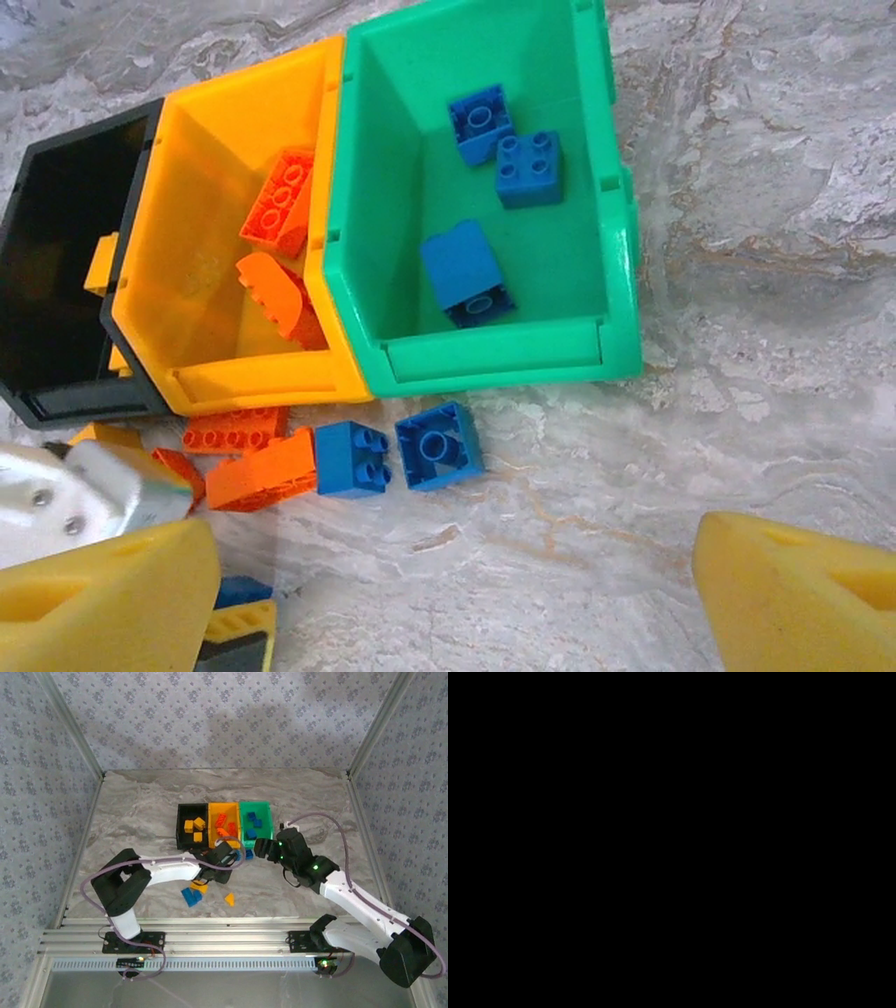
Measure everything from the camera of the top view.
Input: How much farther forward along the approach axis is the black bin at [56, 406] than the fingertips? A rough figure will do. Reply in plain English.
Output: 210 mm along the approach axis.
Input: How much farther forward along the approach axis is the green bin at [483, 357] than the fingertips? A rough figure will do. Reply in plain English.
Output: 136 mm along the approach axis.
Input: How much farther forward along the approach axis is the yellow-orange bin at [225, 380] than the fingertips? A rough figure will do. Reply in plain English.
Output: 172 mm along the approach axis.
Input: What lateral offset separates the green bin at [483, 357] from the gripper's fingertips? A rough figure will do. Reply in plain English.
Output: It's 14 mm to the right.
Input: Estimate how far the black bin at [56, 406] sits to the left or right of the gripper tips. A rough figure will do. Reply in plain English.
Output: My estimate is 239 mm to the left.
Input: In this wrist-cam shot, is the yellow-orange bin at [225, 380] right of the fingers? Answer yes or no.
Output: no
